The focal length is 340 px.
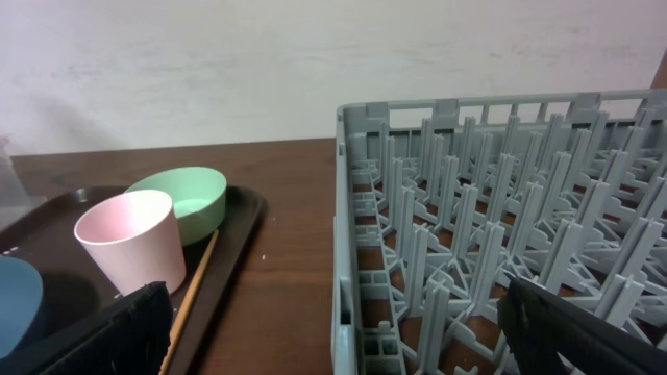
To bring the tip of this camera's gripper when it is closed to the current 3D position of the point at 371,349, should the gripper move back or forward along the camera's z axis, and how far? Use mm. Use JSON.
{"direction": "forward", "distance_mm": 157}

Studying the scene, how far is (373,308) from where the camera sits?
291 mm

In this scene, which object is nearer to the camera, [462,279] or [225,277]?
[462,279]

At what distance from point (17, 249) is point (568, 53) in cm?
82.3

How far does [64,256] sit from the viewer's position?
36.8cm

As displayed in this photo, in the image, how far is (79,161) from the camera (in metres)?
0.599

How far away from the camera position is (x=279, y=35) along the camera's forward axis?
0.538m

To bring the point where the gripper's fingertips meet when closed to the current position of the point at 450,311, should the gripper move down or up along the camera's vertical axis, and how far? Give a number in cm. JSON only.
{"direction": "down", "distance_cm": 6.4}

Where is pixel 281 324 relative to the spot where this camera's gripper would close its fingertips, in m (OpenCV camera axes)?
(-0.040, 0.081, 0.187)

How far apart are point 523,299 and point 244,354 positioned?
0.770ft

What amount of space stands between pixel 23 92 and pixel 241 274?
57.0 centimetres

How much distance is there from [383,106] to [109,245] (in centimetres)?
34.9

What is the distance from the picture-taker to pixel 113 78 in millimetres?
571

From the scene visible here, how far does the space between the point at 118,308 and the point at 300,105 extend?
21.42 inches

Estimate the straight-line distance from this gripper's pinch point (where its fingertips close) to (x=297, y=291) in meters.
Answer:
0.229

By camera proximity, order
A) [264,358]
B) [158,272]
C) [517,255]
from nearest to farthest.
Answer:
[264,358]
[158,272]
[517,255]

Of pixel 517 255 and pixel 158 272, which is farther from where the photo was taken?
pixel 517 255

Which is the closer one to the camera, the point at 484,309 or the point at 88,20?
the point at 484,309

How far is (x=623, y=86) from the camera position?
0.579m

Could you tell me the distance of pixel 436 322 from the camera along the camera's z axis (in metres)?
0.210

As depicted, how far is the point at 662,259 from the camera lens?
0.302 metres

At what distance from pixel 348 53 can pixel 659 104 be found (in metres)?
0.423

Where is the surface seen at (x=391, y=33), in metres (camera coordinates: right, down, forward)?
(0.097, -0.243, 0.537)

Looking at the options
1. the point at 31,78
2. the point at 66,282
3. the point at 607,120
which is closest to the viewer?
the point at 66,282

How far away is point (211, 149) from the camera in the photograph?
60.9 cm

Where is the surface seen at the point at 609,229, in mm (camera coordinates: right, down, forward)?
(284, 45, 342)

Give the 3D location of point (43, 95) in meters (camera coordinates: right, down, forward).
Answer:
(-0.503, -0.159, 0.586)
